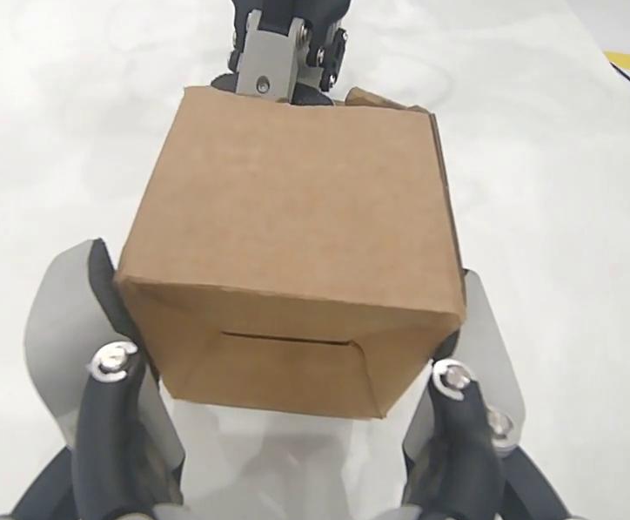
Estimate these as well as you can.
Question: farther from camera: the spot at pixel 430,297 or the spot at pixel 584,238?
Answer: The spot at pixel 584,238

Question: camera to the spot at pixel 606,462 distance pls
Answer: 16.2 centimetres

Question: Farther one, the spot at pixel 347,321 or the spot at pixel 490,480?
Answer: The spot at pixel 347,321

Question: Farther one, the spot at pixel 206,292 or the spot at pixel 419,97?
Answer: The spot at pixel 419,97

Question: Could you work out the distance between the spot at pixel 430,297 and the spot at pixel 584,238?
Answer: 18.0 centimetres

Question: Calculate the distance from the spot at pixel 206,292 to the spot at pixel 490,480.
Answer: 6.5 centimetres

